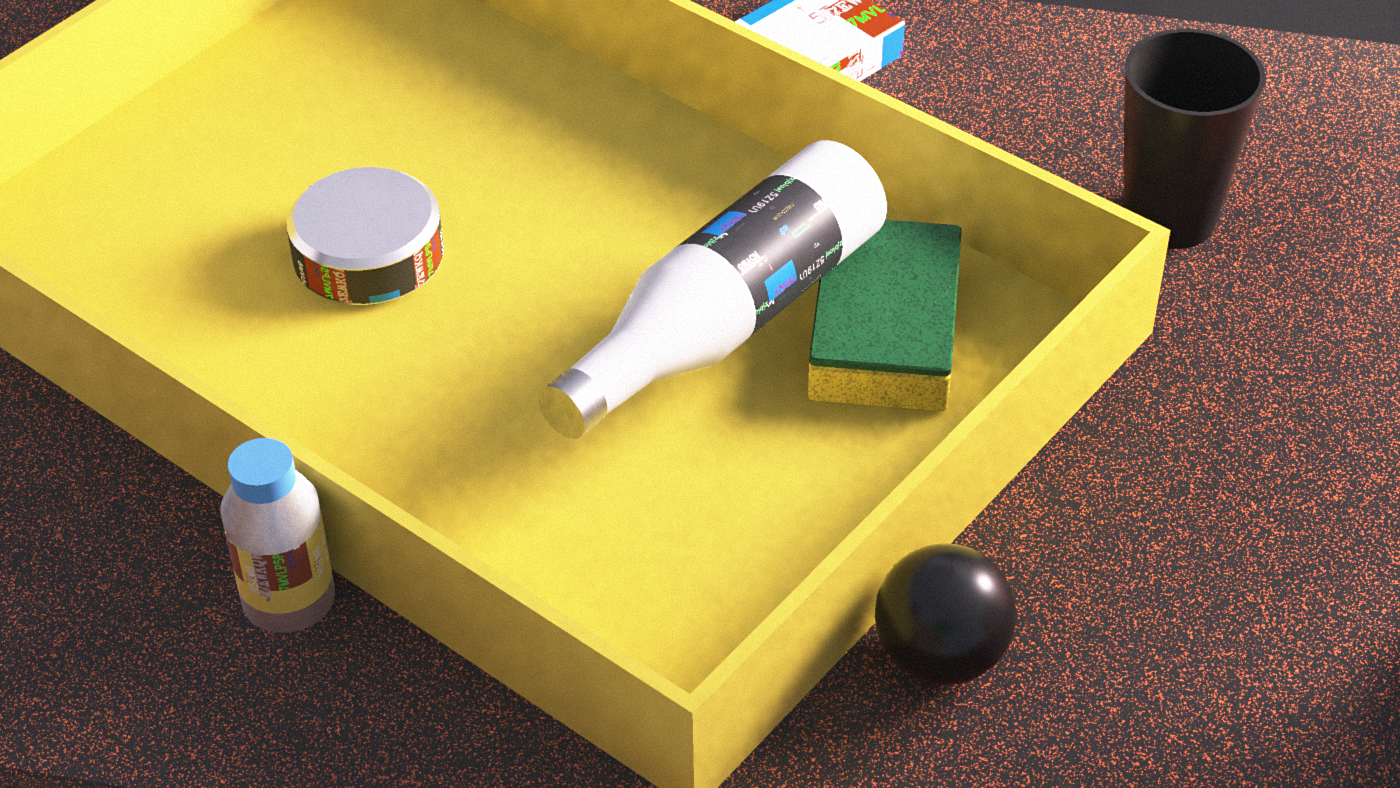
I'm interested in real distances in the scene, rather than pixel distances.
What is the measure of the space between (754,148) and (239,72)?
0.325 m

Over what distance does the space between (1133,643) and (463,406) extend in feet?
1.222

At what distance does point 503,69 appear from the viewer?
4.847ft

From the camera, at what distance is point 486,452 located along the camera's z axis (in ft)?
4.113

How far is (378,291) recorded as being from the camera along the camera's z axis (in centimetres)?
132.1

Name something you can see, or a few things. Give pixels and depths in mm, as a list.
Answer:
- ball (945, 613): 1104 mm
- bottle (276, 539): 1126 mm

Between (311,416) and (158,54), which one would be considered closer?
(311,416)

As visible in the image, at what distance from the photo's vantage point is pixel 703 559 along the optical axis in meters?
1.201

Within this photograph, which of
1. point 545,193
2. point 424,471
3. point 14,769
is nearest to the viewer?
point 14,769

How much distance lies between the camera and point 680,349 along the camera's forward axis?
46.91 inches

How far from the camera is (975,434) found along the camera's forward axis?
1.168 meters

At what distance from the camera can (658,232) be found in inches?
54.00

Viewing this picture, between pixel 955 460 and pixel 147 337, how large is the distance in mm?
458

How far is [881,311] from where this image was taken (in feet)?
4.190

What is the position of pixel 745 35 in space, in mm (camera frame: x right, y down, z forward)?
(26, -206, 1382)

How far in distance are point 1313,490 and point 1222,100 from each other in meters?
0.242

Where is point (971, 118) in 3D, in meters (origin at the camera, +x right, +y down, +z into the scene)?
(0.164, -0.166, 1.445)

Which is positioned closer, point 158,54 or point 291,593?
point 291,593
